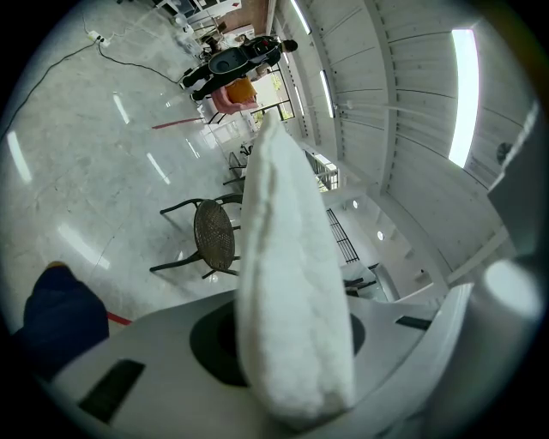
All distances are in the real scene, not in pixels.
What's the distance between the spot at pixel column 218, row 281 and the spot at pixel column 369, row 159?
about 11.1 feet
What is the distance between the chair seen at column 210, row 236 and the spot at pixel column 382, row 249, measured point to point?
about 26.1 feet
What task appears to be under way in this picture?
Holding or moving a soft white item
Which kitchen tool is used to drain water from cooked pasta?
A colander
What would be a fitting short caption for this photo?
Gripper holding a soft white item
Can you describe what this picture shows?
A fisheye view, turned on its side, shows a fluffy white object at a gripper, with a shiny floor, chairs and a white ceiling with bright strip lights behind it.
